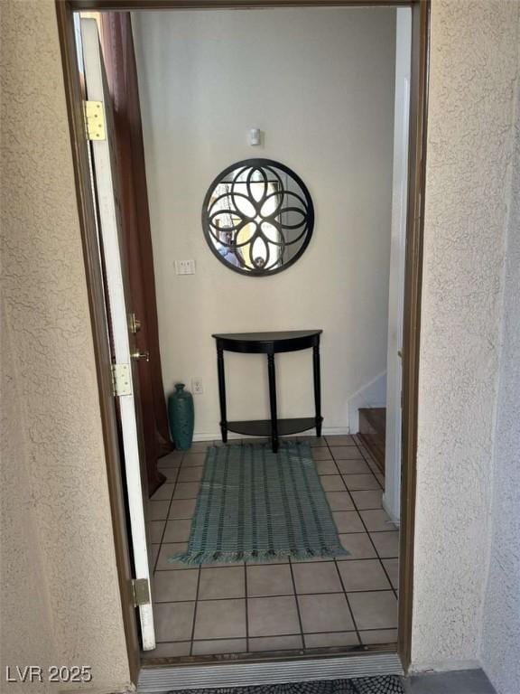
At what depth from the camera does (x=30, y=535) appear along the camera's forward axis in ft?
4.36

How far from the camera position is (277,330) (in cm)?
333

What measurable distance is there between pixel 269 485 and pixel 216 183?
191 cm

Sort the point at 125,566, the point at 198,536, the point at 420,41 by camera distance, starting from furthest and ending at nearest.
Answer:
1. the point at 198,536
2. the point at 125,566
3. the point at 420,41

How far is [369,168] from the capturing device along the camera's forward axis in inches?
124

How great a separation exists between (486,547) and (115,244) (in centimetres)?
146

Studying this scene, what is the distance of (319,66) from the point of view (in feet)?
9.92

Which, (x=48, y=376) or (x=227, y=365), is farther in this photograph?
(x=227, y=365)

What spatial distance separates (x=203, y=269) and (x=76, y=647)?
2266mm

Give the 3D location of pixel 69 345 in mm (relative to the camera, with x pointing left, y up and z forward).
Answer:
(519, 4, 1301)

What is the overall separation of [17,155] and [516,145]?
4.21 feet

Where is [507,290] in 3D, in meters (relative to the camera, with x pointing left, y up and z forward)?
(-0.69, 0.16, 1.33)

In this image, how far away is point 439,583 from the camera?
151 cm

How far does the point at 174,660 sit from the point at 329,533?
37.1 inches

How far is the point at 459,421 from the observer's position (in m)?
1.42

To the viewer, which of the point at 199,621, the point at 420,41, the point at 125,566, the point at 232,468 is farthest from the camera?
the point at 232,468

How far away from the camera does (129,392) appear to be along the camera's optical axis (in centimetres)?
143

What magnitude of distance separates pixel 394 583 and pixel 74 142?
1.96 m

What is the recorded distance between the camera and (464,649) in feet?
5.11

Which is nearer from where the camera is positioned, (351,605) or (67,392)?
(67,392)

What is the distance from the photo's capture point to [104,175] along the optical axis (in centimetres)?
133

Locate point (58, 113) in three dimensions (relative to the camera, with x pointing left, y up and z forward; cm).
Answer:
(50, 58, 119)

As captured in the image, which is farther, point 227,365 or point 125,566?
point 227,365
